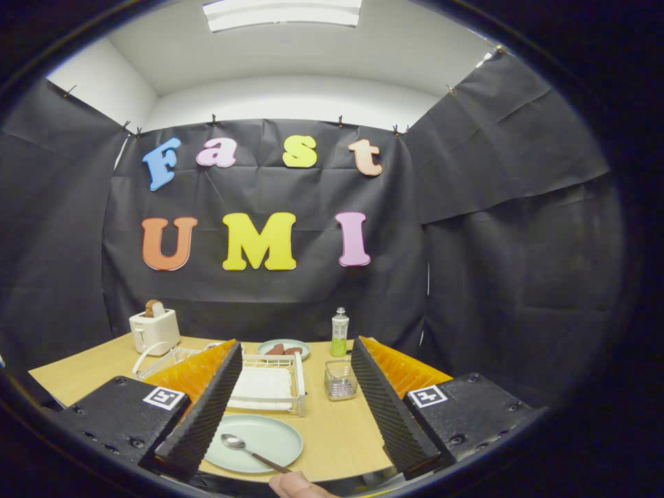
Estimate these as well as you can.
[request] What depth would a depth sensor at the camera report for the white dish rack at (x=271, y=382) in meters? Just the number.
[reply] 0.489
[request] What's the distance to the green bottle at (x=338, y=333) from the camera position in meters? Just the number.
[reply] 0.728
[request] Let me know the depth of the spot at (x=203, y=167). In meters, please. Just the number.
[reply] 0.957
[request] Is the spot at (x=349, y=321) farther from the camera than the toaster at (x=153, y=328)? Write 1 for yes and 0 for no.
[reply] 1
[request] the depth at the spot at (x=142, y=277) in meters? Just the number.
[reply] 0.785
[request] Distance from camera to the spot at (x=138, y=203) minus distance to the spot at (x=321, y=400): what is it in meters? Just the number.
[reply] 0.399
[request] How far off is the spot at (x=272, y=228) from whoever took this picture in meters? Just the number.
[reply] 1.026
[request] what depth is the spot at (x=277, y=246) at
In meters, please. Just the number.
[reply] 1.018
